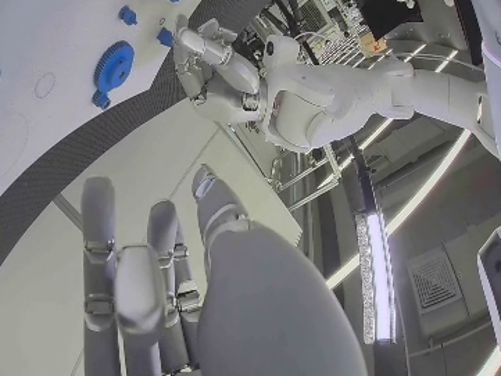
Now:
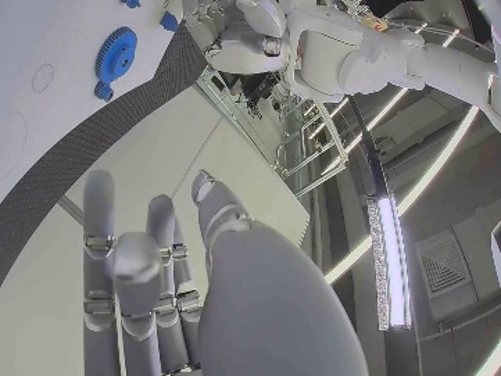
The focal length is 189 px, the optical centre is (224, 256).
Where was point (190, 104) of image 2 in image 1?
[188, 114]
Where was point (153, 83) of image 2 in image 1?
[150, 94]
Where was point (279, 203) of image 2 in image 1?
[272, 215]
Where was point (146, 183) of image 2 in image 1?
[141, 188]
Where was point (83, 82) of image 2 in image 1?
[82, 91]
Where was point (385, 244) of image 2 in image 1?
[372, 261]
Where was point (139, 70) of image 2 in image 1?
[135, 81]
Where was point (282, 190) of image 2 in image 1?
[276, 203]
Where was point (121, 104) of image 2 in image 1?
[118, 112]
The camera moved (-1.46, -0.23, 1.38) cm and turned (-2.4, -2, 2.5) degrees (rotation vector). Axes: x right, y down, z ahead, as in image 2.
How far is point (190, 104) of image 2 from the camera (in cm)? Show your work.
Match in image 1: (188, 114)
Lens distortion: too large to triangulate
Depth by eye ≈ 114.7 cm
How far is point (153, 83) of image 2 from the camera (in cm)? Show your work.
Match in image 1: (150, 94)
Lens distortion: too large to triangulate
Depth by eye ≈ 33.0 cm
